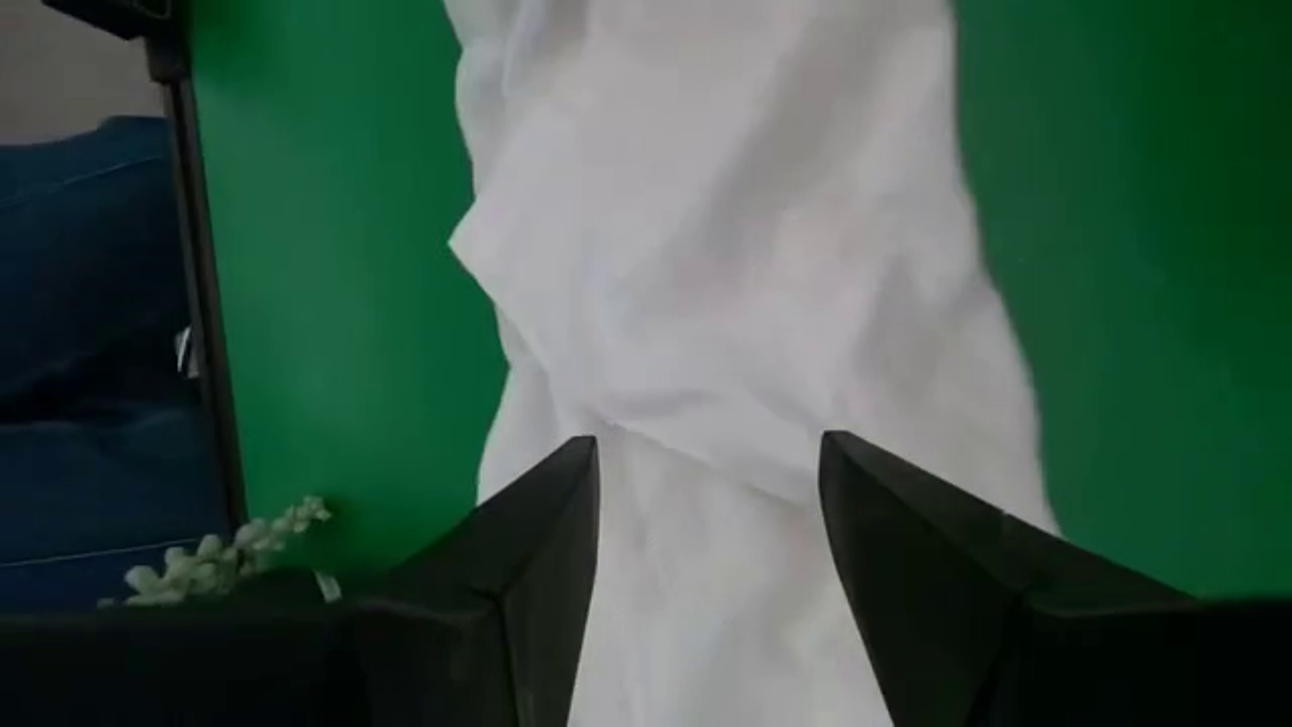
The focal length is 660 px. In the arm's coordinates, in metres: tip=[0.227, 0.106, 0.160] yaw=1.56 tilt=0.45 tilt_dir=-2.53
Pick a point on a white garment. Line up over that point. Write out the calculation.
White garment: pixel (715, 243)
Going straight down, the gripper lands at: (773, 423)
Error right in the picture ≈ -0.021 m
Error up in the picture ≈ 0.062 m
Picture right, in the arm's axes = (cos(yaw), sin(yaw)) = (cos(1.56), sin(1.56)) = (0.011, 1.000)
Picture up, in the arm's axes = (-sin(yaw), cos(yaw)) = (-1.000, 0.011)
Move = error right × picture right + error up × picture up = -0.021 × (0.011, 1.000) + 0.062 × (-1.000, 0.011) = (-0.062, -0.020) m
Goal = tip + move = (0.227, 0.106) + (-0.062, -0.020) = (0.165, 0.086) m
Length of the move = √((-0.062)² + (-0.020)²) = 0.065 m
Lined up to begin with (within 0.02 m)? 0.065 ≥ 0.02, so no
